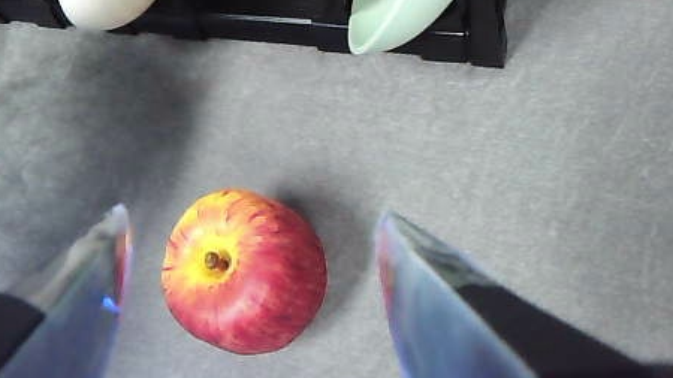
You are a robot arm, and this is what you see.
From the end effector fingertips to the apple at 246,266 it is 15 cm.
